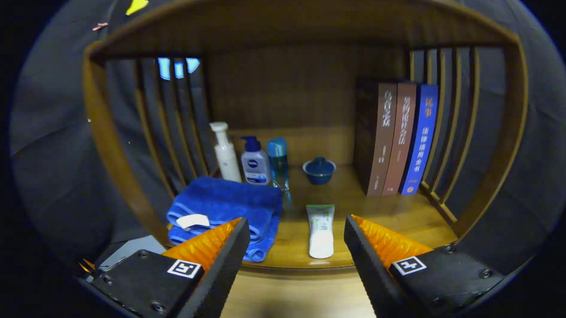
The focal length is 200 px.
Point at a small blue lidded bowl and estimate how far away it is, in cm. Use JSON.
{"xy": [320, 170], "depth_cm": 42.2}
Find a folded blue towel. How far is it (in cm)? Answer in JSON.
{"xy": [225, 207], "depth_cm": 29.3}
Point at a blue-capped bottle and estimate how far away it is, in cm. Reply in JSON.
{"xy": [255, 161], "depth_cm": 42.2}
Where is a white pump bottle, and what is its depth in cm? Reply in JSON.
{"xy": [224, 150], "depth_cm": 39.4}
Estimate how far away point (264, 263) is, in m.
0.244
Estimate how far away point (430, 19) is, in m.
0.138
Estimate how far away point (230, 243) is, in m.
0.097
